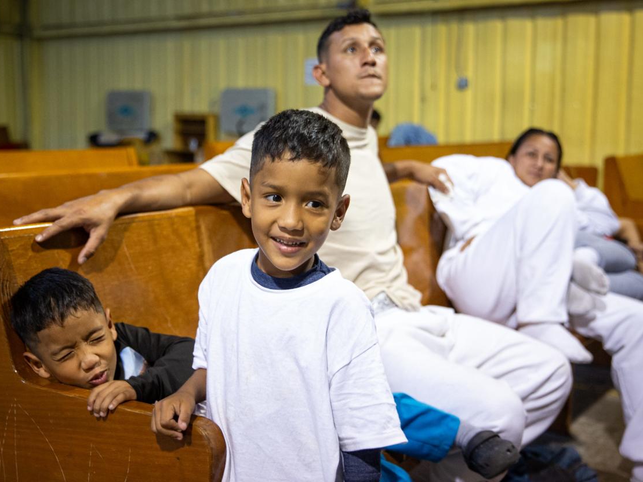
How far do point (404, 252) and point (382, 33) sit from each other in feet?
16.5

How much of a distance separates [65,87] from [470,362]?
8.74m

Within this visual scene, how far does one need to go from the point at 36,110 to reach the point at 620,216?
25.4 feet

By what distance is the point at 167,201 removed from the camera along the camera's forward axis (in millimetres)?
1792

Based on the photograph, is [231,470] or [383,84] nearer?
[231,470]

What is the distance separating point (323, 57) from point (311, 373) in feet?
4.58

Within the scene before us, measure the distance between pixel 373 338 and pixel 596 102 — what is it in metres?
5.80

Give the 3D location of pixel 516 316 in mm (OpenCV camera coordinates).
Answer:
(649, 250, 2416)

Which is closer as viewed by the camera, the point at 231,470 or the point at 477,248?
the point at 231,470

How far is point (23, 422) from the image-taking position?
1.32 metres

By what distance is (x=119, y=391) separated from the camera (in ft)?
4.00

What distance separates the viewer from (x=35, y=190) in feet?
7.32

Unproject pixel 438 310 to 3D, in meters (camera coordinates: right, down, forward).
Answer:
(0.36, 0.21, 2.24)

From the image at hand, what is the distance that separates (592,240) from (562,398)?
1.30 m

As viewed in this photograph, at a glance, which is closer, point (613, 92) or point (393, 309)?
point (393, 309)

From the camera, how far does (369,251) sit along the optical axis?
206cm

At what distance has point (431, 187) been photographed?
272cm

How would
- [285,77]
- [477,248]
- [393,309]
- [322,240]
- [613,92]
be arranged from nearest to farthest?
1. [322,240]
2. [393,309]
3. [477,248]
4. [613,92]
5. [285,77]

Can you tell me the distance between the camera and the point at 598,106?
627cm

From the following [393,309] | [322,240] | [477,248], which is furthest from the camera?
[477,248]

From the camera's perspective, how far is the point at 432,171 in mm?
2704

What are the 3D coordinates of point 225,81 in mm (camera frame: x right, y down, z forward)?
(-1106, -1836, 8359)

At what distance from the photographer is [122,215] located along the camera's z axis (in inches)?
67.6
